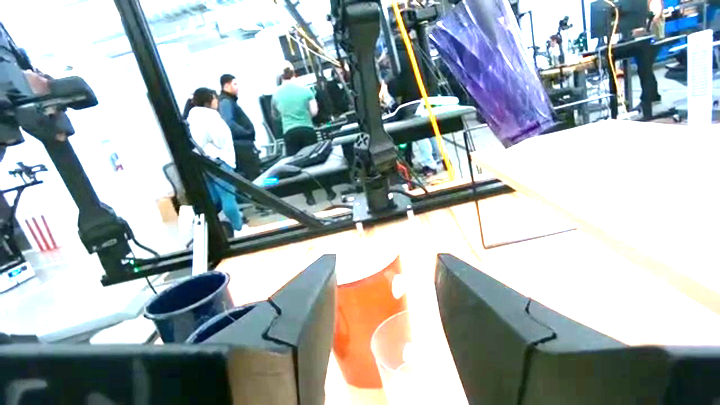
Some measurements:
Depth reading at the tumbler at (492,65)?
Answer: approx. 0.42 m
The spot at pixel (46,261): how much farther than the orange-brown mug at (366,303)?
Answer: approx. 3.59 m
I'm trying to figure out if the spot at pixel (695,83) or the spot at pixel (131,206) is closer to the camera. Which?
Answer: the spot at pixel (695,83)
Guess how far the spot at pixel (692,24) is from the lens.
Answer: approx. 3.50 m
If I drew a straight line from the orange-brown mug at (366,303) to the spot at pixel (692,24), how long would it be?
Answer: approx. 4.87 m
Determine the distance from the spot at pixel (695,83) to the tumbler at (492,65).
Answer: approx. 4.54 m
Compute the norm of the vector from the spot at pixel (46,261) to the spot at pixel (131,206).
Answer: approx. 1.00 m
